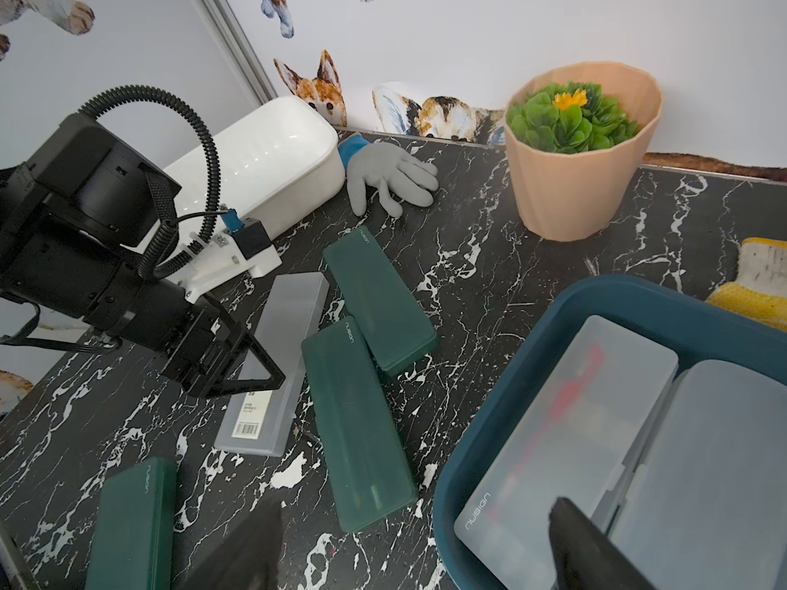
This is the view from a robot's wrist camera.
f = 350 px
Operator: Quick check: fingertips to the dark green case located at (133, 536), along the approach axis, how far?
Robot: 15.4 cm
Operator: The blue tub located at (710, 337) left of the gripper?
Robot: Nope
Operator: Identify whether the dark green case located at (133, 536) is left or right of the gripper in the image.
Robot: Left
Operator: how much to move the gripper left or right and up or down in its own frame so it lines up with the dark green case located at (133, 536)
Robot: 28.1 cm left; 24.7 cm down
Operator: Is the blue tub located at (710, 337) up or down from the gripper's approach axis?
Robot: Down
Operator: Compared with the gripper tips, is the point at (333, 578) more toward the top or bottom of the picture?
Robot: Bottom
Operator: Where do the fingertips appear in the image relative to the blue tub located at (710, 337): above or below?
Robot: Below
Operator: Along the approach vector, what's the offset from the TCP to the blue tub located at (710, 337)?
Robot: 16.9 cm
